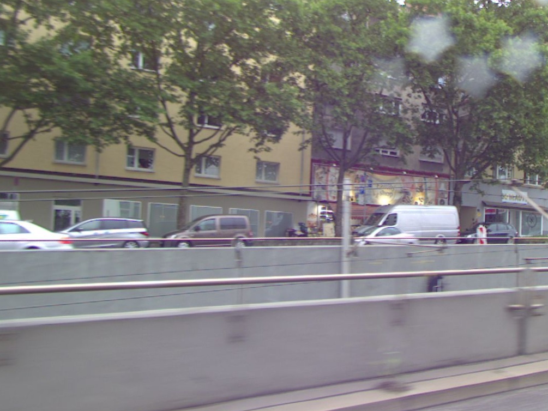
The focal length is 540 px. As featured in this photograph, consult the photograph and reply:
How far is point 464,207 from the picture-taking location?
1740 inches

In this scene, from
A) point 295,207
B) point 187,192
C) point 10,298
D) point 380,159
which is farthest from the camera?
point 380,159

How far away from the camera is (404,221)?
29.9 metres

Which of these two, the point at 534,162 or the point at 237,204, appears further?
the point at 534,162

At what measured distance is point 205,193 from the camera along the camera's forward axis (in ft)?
115

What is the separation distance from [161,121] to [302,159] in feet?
38.2

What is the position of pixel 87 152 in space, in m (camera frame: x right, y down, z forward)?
(-10.47, -2.84, 32.61)

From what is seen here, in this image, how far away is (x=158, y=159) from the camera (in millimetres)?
33990

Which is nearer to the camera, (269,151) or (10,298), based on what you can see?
(10,298)

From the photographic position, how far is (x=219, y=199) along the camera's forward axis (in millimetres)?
35346

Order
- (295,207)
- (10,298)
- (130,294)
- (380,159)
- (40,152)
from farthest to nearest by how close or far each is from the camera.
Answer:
(380,159), (295,207), (40,152), (130,294), (10,298)

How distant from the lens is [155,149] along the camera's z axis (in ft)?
111

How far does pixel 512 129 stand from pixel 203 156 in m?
20.4

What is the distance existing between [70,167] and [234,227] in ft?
37.8

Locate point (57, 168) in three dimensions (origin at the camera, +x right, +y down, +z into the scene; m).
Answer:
(-11.89, -1.97, 32.09)

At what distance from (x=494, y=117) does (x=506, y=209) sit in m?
20.8

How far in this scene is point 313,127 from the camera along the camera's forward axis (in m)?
32.6

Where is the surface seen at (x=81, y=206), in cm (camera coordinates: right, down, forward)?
(-1081, 8, 3255)

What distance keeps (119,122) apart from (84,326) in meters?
16.2

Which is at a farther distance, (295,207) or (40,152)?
(295,207)

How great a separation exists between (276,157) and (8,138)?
602 inches

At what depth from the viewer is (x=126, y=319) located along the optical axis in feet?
41.9

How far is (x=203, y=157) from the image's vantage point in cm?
3529
